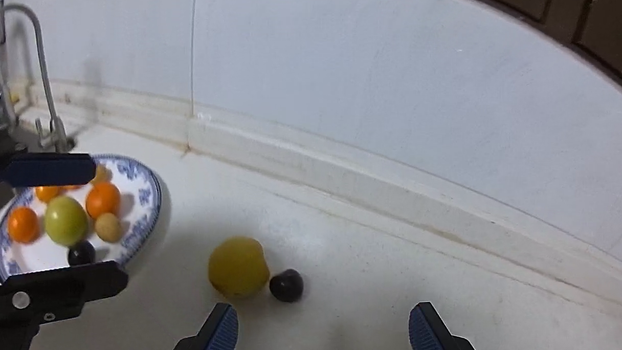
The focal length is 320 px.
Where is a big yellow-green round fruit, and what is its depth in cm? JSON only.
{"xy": [237, 267], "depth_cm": 22.6}
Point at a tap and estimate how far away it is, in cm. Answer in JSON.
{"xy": [58, 138], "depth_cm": 33.9}
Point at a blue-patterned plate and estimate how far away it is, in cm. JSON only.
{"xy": [140, 196], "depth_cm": 29.9}
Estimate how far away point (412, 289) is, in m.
0.290
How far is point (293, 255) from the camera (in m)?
0.296
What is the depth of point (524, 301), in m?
0.299
